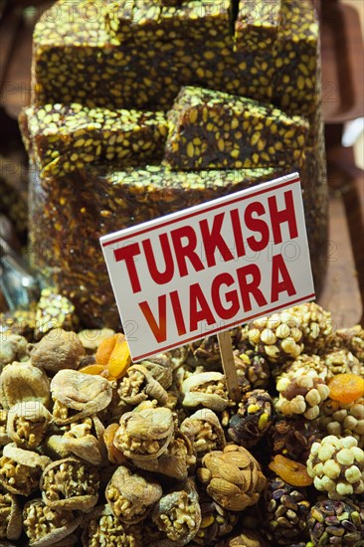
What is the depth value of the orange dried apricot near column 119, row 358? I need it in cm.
Roughly 93.1 cm

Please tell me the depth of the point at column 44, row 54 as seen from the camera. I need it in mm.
Roughly 1070 mm

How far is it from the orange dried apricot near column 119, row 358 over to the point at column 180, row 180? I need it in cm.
Roughly 20.9 cm

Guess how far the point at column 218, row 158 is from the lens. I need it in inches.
Roughly 42.0 in

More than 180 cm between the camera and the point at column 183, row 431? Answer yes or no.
No

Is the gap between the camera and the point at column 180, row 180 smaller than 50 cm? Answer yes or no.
No

